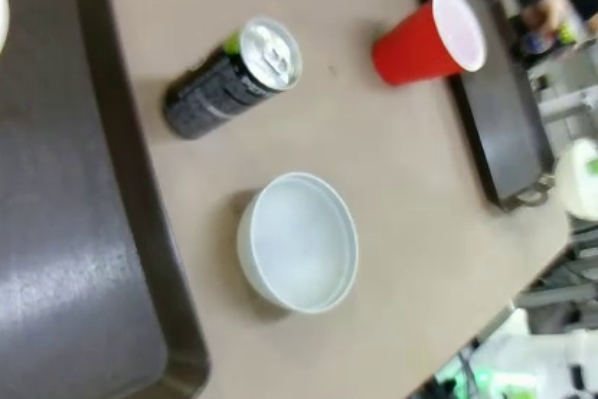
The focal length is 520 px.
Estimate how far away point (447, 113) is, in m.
0.72
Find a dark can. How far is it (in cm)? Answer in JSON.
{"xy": [257, 65], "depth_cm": 32.7}
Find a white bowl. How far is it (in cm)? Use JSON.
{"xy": [296, 238], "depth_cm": 46.9}
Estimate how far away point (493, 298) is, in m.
0.70
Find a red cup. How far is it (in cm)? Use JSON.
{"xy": [440, 43], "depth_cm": 52.9}
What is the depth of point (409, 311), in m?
0.58
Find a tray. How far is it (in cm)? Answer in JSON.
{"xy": [36, 324], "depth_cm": 30.5}
